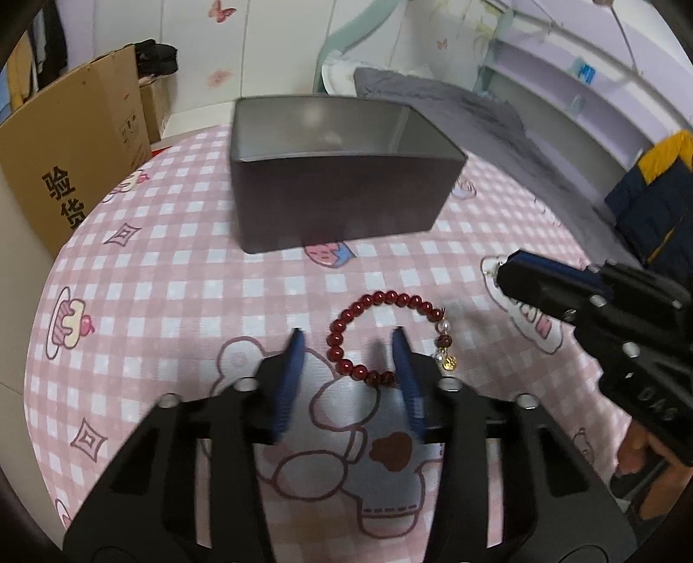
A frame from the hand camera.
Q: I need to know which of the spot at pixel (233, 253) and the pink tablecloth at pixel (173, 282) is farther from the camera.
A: The spot at pixel (233, 253).
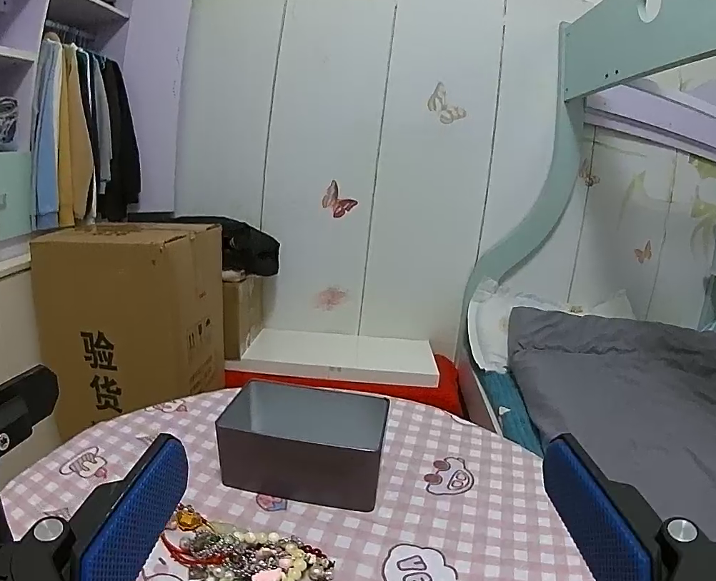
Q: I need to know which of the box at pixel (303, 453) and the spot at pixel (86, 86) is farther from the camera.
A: The spot at pixel (86, 86).
